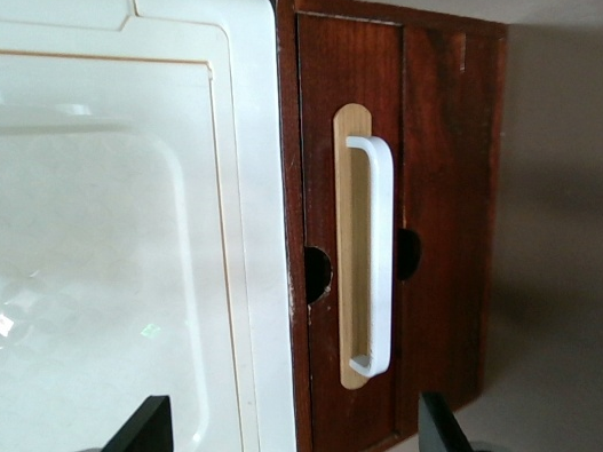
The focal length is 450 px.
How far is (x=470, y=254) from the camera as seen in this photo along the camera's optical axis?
1.239 feet

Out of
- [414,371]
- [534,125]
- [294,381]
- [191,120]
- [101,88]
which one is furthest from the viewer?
[414,371]

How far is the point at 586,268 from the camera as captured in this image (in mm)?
318

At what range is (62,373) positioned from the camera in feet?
0.774

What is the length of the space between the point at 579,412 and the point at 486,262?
140 millimetres

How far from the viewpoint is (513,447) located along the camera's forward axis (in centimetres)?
40.2

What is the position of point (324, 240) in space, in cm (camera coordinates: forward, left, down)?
(30.1, -1.6, 1.0)

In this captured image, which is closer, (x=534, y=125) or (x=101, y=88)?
(x=101, y=88)

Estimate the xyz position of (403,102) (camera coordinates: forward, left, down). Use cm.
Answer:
(31.0, -7.2, -8.6)

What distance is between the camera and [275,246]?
0.284m

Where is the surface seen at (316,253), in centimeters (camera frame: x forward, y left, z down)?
(30.1, -1.0, 1.9)

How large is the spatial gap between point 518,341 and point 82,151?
365 millimetres

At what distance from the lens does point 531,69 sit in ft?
1.096

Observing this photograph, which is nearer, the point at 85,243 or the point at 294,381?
the point at 85,243

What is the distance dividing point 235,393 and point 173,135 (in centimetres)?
16.8

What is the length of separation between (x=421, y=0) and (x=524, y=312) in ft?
0.992

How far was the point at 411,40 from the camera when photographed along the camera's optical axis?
0.989ft

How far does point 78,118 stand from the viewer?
0.216 m

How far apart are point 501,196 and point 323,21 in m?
0.215

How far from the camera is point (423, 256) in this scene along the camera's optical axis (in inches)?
13.70

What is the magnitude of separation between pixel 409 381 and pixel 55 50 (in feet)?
1.102

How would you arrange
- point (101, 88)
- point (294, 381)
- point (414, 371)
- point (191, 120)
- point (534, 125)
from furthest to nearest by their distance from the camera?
point (414, 371) → point (534, 125) → point (294, 381) → point (191, 120) → point (101, 88)

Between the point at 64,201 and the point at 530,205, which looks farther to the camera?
the point at 530,205
